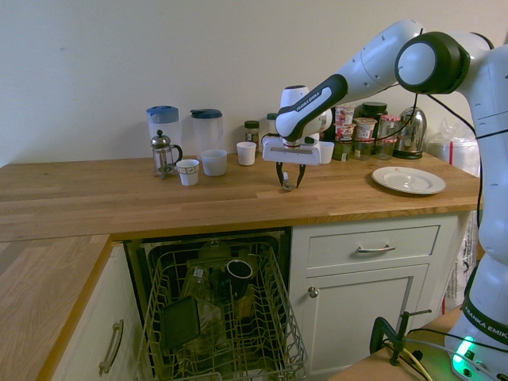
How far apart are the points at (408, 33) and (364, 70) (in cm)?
10.8
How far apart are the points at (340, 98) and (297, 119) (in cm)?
13.3
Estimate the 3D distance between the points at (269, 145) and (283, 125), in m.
0.202
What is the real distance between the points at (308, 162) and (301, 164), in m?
0.029
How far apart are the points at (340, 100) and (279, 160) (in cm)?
37.3
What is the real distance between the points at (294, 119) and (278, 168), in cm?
28.8
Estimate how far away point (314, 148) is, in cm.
102.9
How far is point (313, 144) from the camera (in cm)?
101.7
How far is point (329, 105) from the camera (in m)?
0.773
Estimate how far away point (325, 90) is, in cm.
76.6
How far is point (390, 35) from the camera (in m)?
0.649
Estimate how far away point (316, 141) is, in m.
1.010
